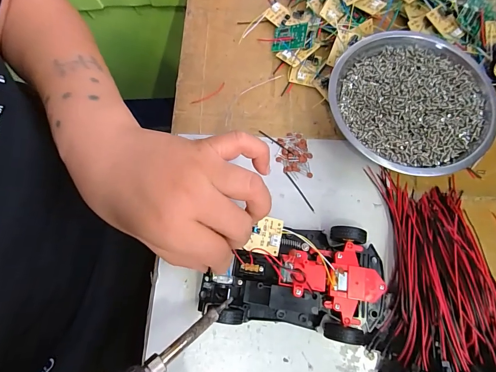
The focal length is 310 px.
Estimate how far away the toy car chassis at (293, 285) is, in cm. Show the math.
Endpoints: (201, 279), (385, 309)
Actual span ≈ 14.7 cm
Span in pixels = √((385 − 201)² + (309 − 279)²) = 186 px
Distance = focal length × actual span / span in pixels = 310 × 14.7 / 186 = 24.5 cm
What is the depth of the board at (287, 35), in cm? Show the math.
Endpoints: (273, 37), (307, 37)
Actual span ≈ 3.8 cm
Span in pixels = 307 − 273 = 34 px
Distance = focal length × actual span / span in pixels = 310 × 3.8 / 34 = 34.6 cm
